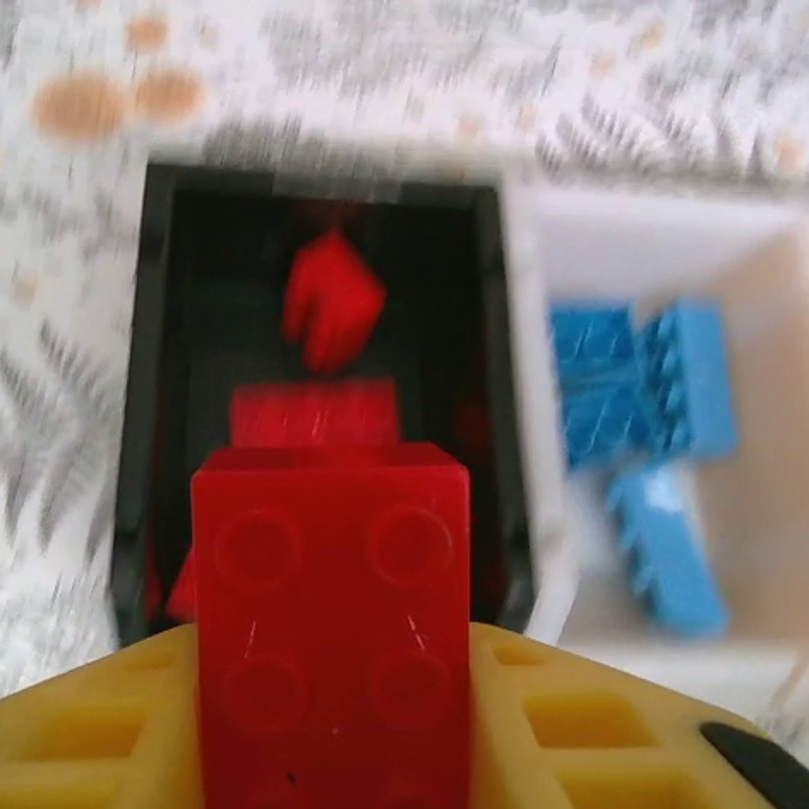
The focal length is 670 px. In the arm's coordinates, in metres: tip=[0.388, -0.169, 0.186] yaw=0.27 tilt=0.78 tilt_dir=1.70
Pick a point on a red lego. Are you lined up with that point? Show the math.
Red lego: at (335, 619)
Spot straight below the gripper: (334, 656)
Gap right in the image ≈ -0.003 m
Gap up in the image ≈ 0.004 m
Image right, in the arm's axes = (cos(yaw), sin(yaw)) = (cos(0.27), sin(0.27)) = (0.964, 0.267)
Image up, in the arm's axes = (-sin(yaw), cos(yaw)) = (-0.267, 0.964)
Move = gap right × image right + gap up × image up = -0.003 × (0.964, 0.267) + 0.004 × (-0.267, 0.964) = (-0.004, 0.003) m
New position = tip + move = (0.388, -0.169) + (-0.004, 0.003) = (0.384, -0.166) m
Distance to move = √((-0.004)² + 0.003²) = 0.005 m
Lined up (within 0.02 m)? 0.005 < 0.02, so yes
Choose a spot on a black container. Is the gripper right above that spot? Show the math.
Black container: at (148, 396)
Spot straight below the gripper: (334, 656)
Gap right in the image ≈ -0.041 m
Gap up in the image ≈ 0.069 m
Image right, in the arm's axes = (cos(yaw), sin(yaw)) = (cos(0.27), sin(0.27)) = (0.964, 0.267)
Image up, in the arm's axes = (-sin(yaw), cos(yaw)) = (-0.267, 0.964)
Move = gap right × image right + gap up × image up = -0.041 × (0.964, 0.267) + 0.069 × (-0.267, 0.964) = (-0.058, 0.056) m
New position = tip + move = (0.388, -0.169) + (-0.058, 0.056) = (0.330, -0.113) m
Distance to move = √((-0.058)² + 0.056²) = 0.081 m
Lined up (within 0.02 m)? 0.081 ≥ 0.02, so no
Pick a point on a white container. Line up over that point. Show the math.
White container: at (528, 429)
Spot straight below the gripper: (334, 656)
Gap right in the image ≈ 0.073 m
Gap up in the image ≈ 0.061 m
Image right, in the arm's axes = (cos(yaw), sin(yaw)) = (cos(0.27), sin(0.27)) = (0.964, 0.267)
Image up, in the arm's axes = (-sin(yaw), cos(yaw)) = (-0.267, 0.964)
Move = gap right × image right + gap up × image up = 0.073 × (0.964, 0.267) + 0.061 × (-0.267, 0.964) = (0.054, 0.078) m
New position = tip + move = (0.388, -0.169) + (0.054, 0.078) = (0.442, -0.091) m
Distance to move = √(0.054² + 0.078²) = 0.095 m
Lined up before moving (within 0.02 m)? 0.095 ≥ 0.02, so no
